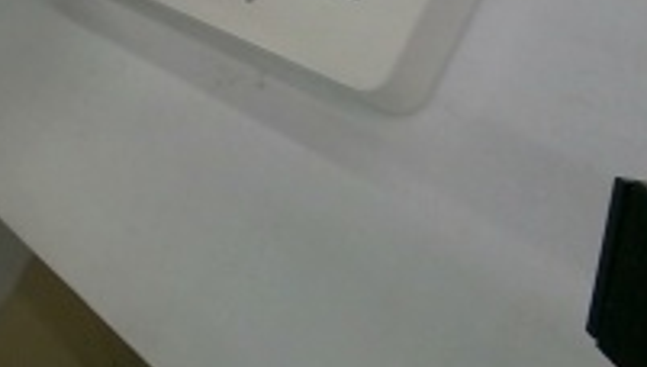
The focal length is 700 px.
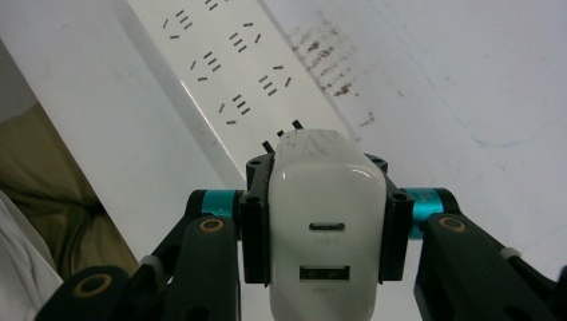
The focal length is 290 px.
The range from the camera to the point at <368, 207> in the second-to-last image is 24.5 centimeters.
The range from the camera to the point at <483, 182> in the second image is 23.3 centimeters.
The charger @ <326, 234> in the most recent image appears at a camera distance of 7.8 centimeters.
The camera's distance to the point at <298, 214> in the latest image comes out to 7.7 centimeters.
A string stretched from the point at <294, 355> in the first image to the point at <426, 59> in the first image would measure 11.0 centimeters.
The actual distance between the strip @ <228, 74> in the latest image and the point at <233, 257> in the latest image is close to 19.0 centimeters.
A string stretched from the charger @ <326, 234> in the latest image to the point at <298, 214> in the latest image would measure 1.0 centimeters.
